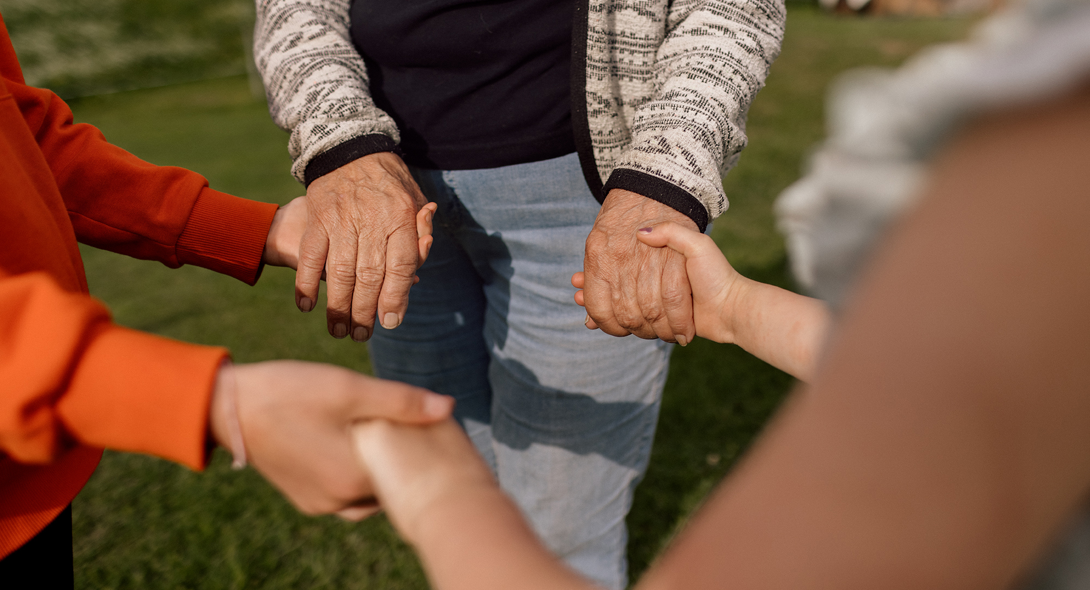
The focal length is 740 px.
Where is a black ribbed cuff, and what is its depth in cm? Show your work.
Position in the image: (658, 193)
Edge pixels: (609, 173), (706, 212)
Size in pixels = sqrt((706 - 609)^2 + (212 - 173)^2) = 105 px
Real size ≈ 8.3 cm
Depth = focal length * real size / size in pixels = 740 * 8.3 / 105 = 58.5 cm
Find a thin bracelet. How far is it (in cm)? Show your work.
Position in the image: (233, 421)
Edge pixels: (226, 361), (238, 468)
Size in pixels = sqrt((238 - 226)^2 + (468 - 361)^2) = 108 px
Real size ≈ 5.8 cm
Depth = focal length * real size / size in pixels = 740 * 5.8 / 108 = 39.7 cm
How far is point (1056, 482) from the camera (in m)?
0.247
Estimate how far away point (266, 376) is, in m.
0.403
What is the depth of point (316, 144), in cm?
62.7
